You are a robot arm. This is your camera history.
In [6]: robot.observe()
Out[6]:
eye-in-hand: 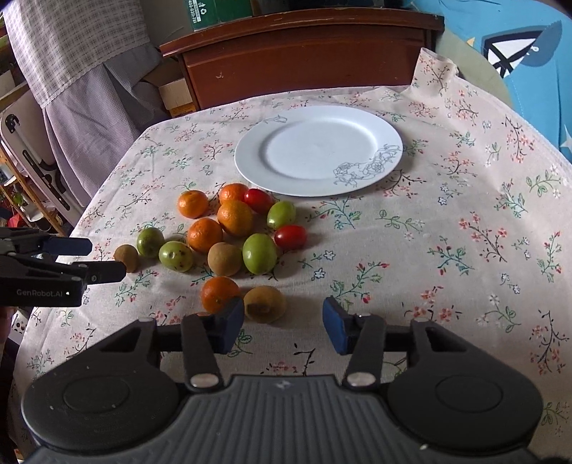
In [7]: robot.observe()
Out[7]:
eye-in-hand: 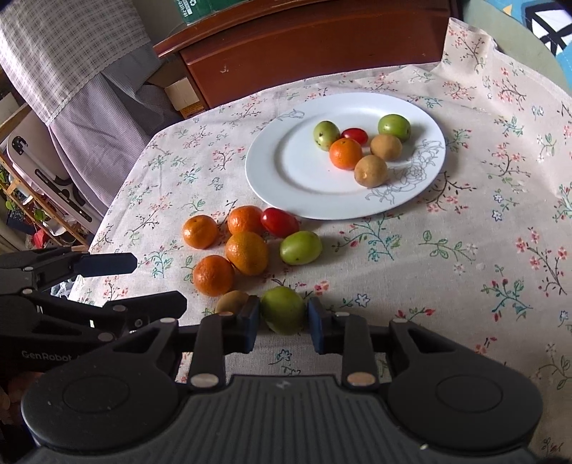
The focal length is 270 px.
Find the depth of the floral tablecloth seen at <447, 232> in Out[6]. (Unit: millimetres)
207
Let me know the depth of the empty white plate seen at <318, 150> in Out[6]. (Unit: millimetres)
312
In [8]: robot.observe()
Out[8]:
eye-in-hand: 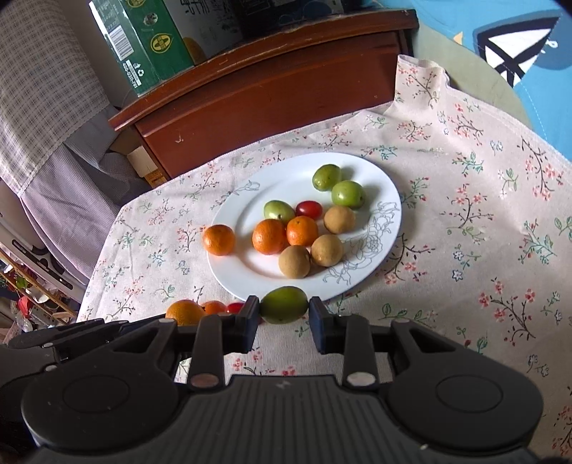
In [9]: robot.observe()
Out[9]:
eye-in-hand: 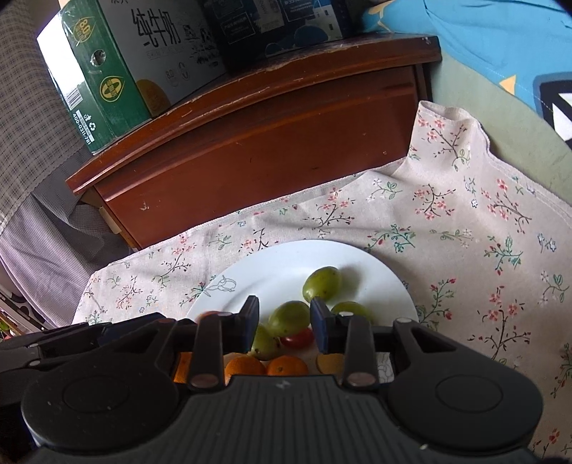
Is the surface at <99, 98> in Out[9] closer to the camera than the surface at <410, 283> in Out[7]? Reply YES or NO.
NO
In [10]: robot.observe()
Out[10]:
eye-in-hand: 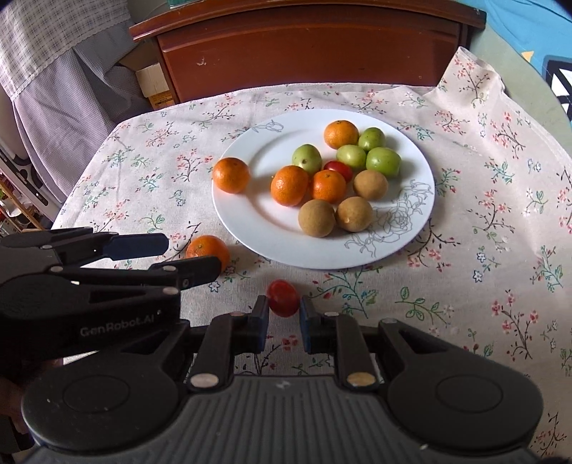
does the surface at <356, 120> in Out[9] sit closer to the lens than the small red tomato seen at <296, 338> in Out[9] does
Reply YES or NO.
NO
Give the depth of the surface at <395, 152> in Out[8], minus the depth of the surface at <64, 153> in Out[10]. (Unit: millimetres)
-171
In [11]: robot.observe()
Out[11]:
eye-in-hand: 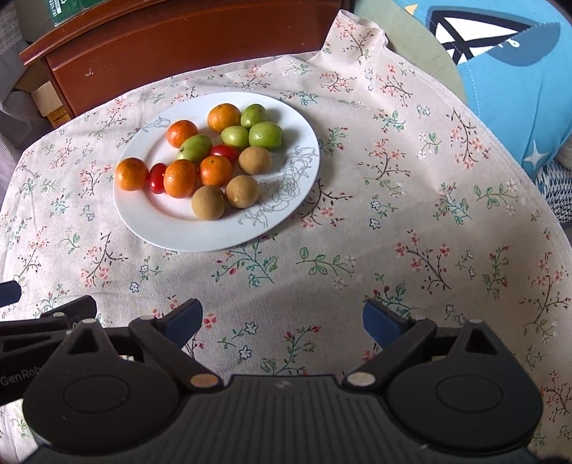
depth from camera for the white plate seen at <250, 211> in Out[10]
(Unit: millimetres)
222
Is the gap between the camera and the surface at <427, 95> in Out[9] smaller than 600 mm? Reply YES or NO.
YES
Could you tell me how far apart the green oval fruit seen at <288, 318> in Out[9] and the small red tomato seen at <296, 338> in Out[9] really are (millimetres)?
22
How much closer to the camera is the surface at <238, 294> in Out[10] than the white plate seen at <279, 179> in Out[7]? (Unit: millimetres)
61
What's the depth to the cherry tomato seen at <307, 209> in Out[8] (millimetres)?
259
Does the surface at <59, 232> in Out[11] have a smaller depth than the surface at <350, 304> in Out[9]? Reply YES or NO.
NO
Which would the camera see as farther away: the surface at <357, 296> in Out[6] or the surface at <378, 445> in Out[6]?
surface at <357, 296> in Out[6]
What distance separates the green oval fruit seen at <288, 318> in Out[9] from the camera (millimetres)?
171
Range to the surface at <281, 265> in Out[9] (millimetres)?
255
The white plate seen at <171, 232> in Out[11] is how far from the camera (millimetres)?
204
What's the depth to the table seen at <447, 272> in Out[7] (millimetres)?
155
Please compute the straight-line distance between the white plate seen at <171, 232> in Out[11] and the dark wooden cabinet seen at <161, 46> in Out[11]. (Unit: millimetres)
275
